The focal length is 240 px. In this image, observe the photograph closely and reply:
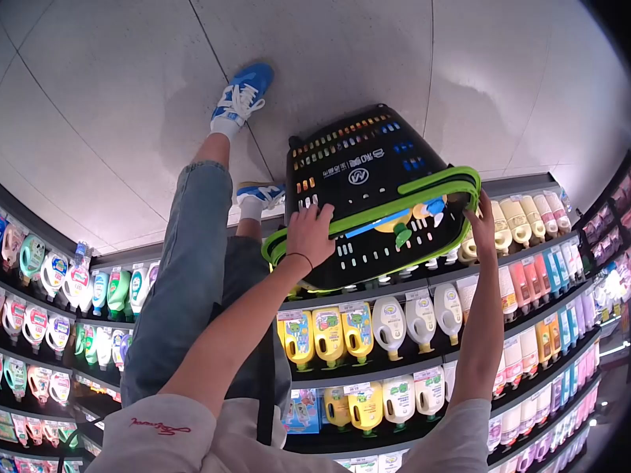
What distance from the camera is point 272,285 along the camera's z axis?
375mm

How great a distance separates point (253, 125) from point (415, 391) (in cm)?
112.3

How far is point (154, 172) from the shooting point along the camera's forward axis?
0.786 meters

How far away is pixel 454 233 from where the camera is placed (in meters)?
0.626

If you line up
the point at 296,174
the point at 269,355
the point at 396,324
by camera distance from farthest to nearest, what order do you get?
the point at 396,324
the point at 296,174
the point at 269,355

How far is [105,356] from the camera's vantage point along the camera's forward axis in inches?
35.59

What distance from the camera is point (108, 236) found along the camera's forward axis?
1066 mm

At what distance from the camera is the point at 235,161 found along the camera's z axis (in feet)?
2.680

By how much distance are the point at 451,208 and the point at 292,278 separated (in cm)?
49.9

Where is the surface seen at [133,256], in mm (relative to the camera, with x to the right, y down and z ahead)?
(-1113, 128, 1183)

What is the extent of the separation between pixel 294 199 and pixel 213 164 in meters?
0.229

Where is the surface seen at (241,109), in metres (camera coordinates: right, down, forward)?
(-0.184, -0.331, 0.549)

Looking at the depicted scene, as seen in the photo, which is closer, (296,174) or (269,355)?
(269,355)

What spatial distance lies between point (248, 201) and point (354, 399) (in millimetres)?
858

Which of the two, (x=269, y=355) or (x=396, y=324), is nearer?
(x=269, y=355)

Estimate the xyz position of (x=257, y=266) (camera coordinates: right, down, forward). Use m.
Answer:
(-0.169, 0.089, 0.697)

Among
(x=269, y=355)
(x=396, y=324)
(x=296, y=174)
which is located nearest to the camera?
(x=269, y=355)

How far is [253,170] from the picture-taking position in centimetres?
86.3

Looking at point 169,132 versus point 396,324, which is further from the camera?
point 396,324

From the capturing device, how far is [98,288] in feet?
3.707

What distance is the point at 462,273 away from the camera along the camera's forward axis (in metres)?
0.932

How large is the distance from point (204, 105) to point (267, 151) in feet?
0.910

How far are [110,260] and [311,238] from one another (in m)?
1.584
